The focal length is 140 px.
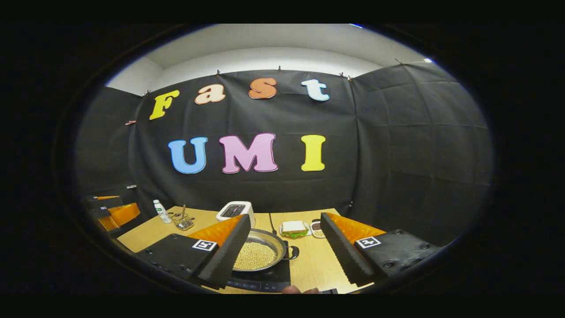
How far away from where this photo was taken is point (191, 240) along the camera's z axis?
6.3 cm

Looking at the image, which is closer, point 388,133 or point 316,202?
point 388,133

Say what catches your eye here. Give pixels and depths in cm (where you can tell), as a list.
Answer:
- bench [308,265]: 33.8 cm
- cooktop [265,280]
- plate [306,231]: 52.7 cm
- pot [260,254]

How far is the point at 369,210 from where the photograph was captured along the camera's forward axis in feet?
2.571

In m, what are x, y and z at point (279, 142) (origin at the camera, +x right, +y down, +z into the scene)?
(-0.022, -0.184, 0.788)

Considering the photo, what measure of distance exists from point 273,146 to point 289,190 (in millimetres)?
328

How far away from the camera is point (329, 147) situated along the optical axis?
82.2 centimetres

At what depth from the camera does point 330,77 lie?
711 millimetres

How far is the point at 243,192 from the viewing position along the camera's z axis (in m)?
0.832

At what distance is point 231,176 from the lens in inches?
31.68

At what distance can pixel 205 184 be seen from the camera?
0.798 meters

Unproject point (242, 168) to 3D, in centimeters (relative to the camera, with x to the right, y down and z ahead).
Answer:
(-24.5, -0.5, 80.1)

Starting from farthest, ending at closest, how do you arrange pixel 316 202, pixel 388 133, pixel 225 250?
pixel 316 202 > pixel 388 133 > pixel 225 250

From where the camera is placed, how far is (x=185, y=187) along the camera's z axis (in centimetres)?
78.9

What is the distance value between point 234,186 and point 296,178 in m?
0.401

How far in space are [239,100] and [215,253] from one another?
2.921 feet

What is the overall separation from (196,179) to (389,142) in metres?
1.332
